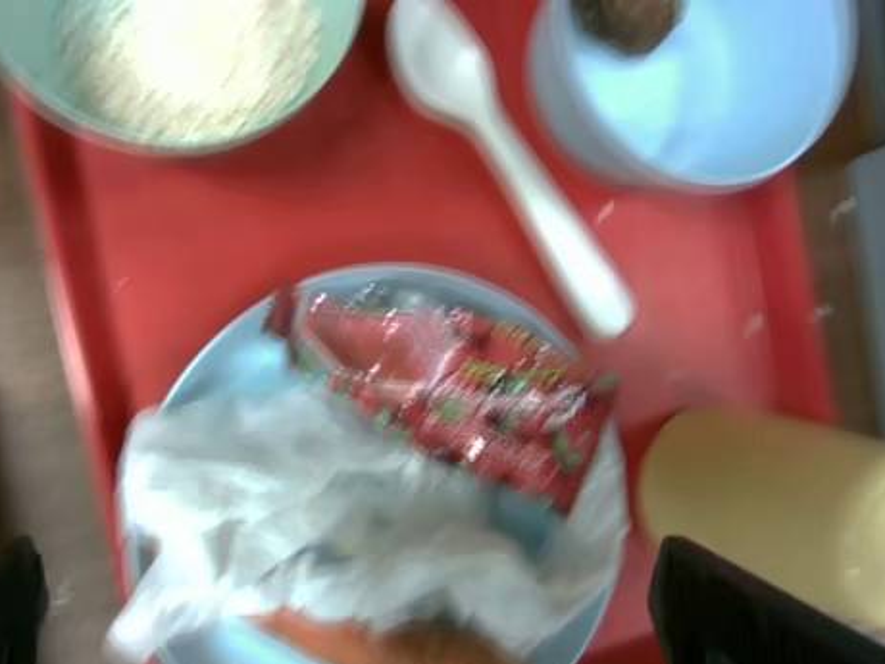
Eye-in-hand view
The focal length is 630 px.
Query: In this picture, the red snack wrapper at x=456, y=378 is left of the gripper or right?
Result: right
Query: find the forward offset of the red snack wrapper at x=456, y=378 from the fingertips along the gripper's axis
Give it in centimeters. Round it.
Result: 13 cm.
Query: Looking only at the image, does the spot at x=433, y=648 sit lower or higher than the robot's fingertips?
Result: In the image, the spot at x=433, y=648 appears lower than the robot's fingertips.
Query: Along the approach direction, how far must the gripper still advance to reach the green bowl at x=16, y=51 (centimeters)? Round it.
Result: About 13 cm.
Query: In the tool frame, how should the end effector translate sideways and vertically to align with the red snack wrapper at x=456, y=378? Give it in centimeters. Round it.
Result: It's 4 cm right and 4 cm down in the gripper's frame.
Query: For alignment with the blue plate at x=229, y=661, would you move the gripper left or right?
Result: Left, no doubt.
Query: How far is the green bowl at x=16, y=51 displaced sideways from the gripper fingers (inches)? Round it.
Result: Approximately 4 in left.
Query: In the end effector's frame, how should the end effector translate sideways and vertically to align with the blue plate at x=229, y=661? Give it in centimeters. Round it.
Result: Aligning the claw with the blue plate at x=229, y=661 in the gripper frame takes 4 cm left and 13 cm down.
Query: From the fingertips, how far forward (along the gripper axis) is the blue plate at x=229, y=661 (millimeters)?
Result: Around 84 mm forward.
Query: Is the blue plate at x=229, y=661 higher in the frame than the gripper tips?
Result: No.
